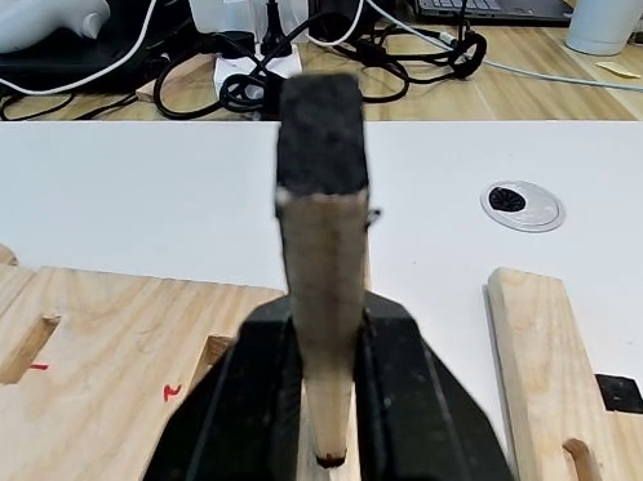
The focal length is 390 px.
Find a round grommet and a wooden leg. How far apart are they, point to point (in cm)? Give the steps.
Round grommet: at (523, 203), depth: about 29.3 cm
Wooden leg: at (323, 255), depth: about 5.8 cm
Offset across the image: about 15.5 cm
Depth offset = 29.3 - 5.8 = 23.5 cm
Straight-line distance = sqrt(offset across the image^2 + depth offset^2) = sqrt(15.5^2 + 23.5^2) = 28.2 cm
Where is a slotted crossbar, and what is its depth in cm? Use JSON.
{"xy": [558, 377], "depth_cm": 17.9}
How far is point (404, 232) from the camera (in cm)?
27.2
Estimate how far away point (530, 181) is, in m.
0.31
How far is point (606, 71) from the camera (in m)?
0.47
